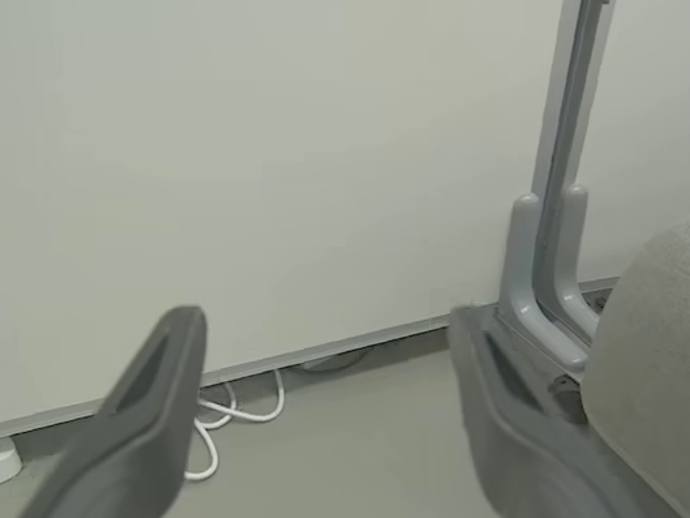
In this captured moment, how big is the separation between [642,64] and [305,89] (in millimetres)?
446

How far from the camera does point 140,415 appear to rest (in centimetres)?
8.3

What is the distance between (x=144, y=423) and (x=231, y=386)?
0.804m

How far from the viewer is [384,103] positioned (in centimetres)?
69.2

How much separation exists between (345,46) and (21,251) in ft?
1.237

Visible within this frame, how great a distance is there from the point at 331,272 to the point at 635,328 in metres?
0.343

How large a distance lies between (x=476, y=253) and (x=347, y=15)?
357 mm

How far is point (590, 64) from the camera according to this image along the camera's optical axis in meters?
0.771

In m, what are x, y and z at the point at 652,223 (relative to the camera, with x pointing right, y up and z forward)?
(0.460, 0.053, 0.948)

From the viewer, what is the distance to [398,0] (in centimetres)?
64.7

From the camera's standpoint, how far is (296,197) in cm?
70.4

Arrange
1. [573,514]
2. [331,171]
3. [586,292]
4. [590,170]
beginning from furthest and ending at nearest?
[586,292] > [590,170] > [331,171] > [573,514]

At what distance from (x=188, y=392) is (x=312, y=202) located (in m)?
0.626

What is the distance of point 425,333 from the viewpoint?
0.966m

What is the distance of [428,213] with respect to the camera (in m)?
0.781

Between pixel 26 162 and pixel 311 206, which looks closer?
pixel 26 162

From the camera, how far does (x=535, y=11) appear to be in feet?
2.332

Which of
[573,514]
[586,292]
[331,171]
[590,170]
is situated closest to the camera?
[573,514]

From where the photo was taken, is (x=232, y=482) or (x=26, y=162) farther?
(x=232, y=482)

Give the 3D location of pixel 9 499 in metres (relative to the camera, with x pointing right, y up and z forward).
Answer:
(-0.371, -0.267, 0.693)

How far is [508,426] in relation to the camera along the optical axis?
0.076 m

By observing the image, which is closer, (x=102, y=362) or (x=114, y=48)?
(x=114, y=48)

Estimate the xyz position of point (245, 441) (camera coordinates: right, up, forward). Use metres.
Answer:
(-0.120, -0.223, 0.773)
